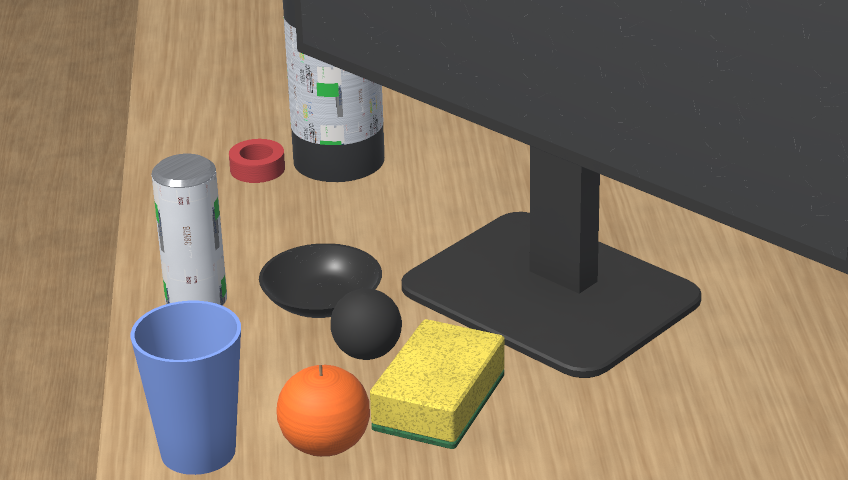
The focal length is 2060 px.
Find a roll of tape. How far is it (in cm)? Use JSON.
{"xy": [257, 160], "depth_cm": 194.7}
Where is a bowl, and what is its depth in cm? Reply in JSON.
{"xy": [317, 277], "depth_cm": 179.4}
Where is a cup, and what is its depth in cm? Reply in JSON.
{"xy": [191, 386], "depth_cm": 151.4}
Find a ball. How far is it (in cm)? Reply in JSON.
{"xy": [366, 324], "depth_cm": 165.6}
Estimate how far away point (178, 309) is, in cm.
156.8
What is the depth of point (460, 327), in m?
1.662
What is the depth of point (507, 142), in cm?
200.4
